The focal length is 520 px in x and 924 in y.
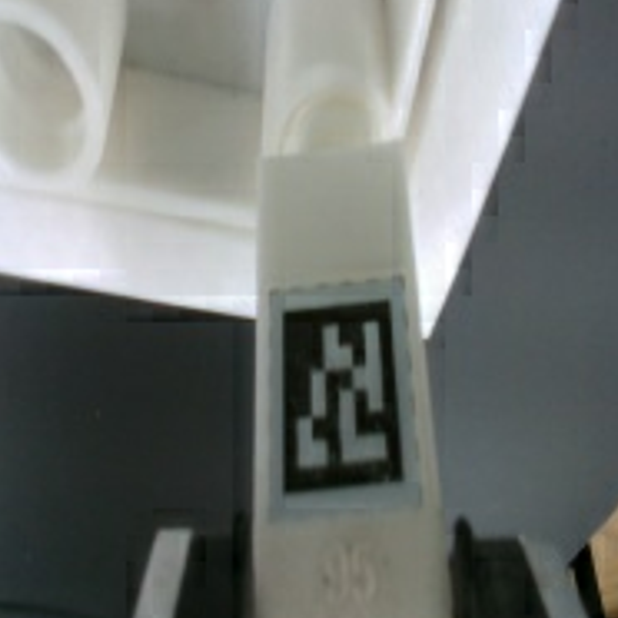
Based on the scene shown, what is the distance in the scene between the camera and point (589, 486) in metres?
0.27

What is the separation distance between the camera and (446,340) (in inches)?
8.16

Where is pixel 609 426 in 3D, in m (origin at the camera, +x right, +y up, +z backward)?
(0.137, -0.030, -0.239)

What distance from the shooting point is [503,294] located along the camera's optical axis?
194mm

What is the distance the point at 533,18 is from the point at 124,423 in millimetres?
192

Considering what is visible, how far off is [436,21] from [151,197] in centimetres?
7.2

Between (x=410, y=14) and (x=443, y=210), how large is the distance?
0.099 feet

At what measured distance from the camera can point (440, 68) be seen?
0.359 ft

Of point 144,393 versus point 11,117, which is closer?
point 11,117

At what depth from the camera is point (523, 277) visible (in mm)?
189

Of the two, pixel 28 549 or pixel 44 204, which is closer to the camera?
pixel 44 204

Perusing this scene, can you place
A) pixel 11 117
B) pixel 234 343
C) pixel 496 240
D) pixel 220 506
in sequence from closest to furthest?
pixel 11 117, pixel 496 240, pixel 234 343, pixel 220 506

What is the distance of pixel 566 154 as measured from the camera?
0.16 m

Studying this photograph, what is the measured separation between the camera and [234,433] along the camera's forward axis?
0.24m

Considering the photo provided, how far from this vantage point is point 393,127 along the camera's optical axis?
12.2 cm

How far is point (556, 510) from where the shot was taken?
279 mm

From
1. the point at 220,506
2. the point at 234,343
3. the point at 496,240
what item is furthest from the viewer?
the point at 220,506

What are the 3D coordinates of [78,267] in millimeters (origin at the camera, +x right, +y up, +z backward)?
(-61, 6, -140)

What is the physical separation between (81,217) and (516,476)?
214 mm

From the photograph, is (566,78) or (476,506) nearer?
(566,78)

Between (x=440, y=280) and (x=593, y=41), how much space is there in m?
0.06

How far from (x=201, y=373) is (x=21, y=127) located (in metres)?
0.10

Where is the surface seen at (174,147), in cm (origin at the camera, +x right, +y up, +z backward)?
(-3.4, 2.3, -13.5)
